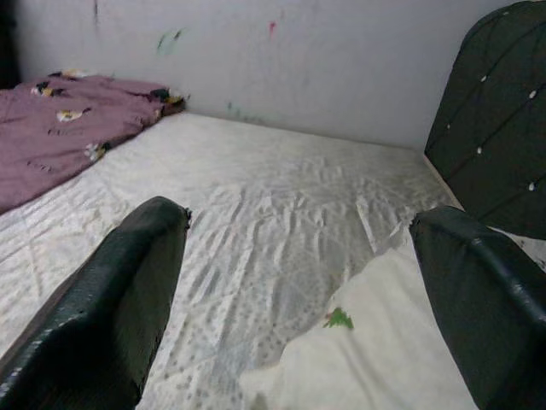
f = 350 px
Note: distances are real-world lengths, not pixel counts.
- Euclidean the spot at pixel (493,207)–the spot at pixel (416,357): 68 cm
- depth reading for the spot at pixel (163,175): 99 cm
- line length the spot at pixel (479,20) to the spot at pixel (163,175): 119 cm
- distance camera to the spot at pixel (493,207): 90 cm
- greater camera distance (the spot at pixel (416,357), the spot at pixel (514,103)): the spot at pixel (514,103)
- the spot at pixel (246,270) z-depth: 69 cm
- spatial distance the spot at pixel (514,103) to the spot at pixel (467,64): 37 cm
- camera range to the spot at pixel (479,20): 122 cm
